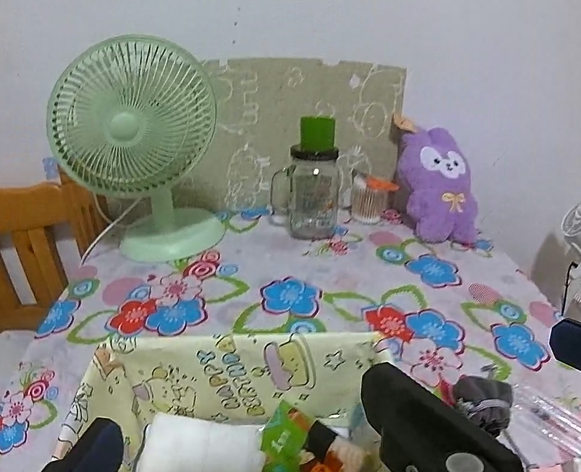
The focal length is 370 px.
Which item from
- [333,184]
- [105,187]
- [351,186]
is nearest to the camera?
[105,187]

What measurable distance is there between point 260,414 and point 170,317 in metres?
0.198

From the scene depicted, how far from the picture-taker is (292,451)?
8.14 inches

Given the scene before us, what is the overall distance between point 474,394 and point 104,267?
0.511m

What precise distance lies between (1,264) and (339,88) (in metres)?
0.800

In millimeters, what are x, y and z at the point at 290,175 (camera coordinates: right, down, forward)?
(0, -93, 555)

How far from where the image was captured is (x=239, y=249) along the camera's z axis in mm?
551

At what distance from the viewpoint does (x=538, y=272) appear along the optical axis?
83.6 cm

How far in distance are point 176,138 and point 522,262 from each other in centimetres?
84.6

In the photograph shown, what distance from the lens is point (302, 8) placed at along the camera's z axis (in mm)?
552

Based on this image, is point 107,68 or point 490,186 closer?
point 107,68

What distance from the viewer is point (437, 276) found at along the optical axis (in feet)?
1.611

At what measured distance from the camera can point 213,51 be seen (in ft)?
1.874

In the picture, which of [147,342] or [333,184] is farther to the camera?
[333,184]

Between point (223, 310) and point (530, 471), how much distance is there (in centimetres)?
36.5

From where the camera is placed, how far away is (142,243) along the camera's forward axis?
53.4 centimetres

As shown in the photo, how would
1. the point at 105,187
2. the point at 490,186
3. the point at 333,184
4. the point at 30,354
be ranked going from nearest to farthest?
the point at 30,354 → the point at 105,187 → the point at 333,184 → the point at 490,186

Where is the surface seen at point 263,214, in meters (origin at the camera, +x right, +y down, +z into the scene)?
(-0.048, -0.040, 0.676)

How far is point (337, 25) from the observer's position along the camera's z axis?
570 mm

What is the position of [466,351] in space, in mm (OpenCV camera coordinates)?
(194, 117, 354)

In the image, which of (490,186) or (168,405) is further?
(490,186)

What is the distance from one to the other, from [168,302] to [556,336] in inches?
16.00

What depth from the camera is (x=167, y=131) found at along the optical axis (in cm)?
41.2
